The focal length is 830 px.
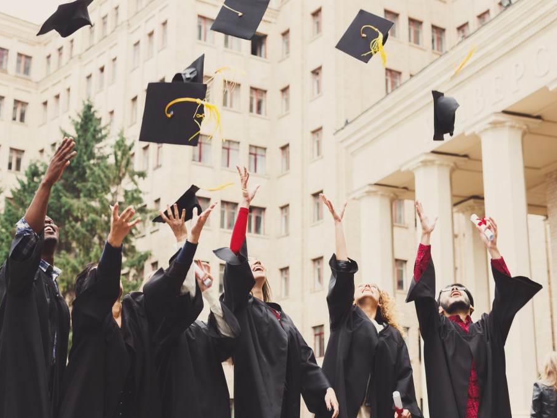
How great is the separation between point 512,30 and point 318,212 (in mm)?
18129

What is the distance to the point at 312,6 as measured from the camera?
3795 cm

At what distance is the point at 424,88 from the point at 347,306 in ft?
50.0

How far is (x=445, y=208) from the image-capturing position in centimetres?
2172

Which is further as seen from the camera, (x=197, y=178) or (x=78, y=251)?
(x=197, y=178)

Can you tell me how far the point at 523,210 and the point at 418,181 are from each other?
3.97 m

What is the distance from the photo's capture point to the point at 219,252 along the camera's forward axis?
6.41 metres

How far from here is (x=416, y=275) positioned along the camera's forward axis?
6.88 metres

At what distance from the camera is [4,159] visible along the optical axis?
45.3 meters

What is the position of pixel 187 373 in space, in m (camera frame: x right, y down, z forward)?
(-0.65, 1.17, 5.89)

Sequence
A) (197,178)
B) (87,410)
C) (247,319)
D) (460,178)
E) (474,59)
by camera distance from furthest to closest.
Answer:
1. (197,178)
2. (460,178)
3. (474,59)
4. (247,319)
5. (87,410)

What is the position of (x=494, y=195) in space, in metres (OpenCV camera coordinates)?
(4.93, -0.31, 19.01)

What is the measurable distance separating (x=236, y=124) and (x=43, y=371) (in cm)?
3316

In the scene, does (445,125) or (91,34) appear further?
(91,34)

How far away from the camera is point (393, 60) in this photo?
123 feet

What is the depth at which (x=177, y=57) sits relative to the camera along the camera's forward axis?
122ft

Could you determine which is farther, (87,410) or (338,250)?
(338,250)

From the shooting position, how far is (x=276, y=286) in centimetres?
3688

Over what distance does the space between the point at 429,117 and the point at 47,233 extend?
17.4 metres

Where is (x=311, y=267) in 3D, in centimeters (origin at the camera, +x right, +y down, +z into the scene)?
(141, 248, 3542)

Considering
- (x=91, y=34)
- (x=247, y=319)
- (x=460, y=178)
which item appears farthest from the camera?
(x=91, y=34)

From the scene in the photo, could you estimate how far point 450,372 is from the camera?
6.88m

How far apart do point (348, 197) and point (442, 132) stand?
17.0 metres
